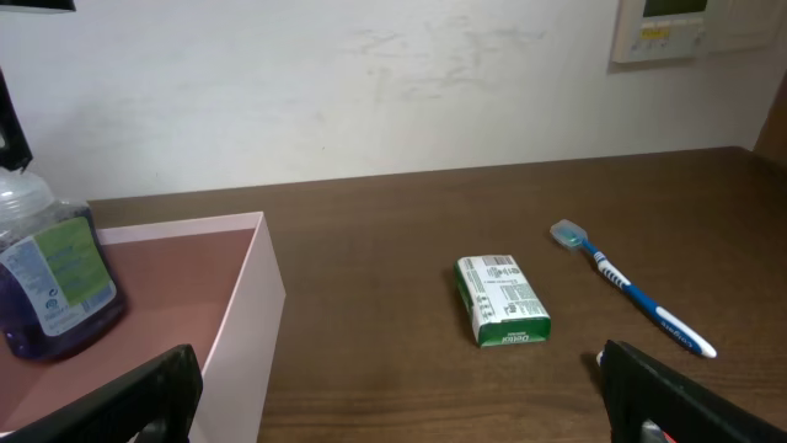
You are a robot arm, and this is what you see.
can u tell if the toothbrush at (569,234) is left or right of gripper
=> It's right for the toothbrush at (569,234).
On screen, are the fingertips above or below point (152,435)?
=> In the image, the fingertips are above point (152,435).
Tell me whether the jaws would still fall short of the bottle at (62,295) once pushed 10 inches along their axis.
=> nope
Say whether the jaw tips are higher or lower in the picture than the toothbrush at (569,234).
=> In the picture, the jaw tips appear lower than the toothbrush at (569,234).
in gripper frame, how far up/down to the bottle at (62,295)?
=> The TCP, moving up or down in the end effector's frame to center on the bottle at (62,295), needs to go 3.6 inches down.
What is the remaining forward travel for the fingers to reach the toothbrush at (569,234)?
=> Around 12.1 inches forward.
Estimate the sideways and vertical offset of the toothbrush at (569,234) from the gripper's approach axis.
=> Move the gripper 7.4 inches right and 4.6 inches down.
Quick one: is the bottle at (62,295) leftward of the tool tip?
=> yep
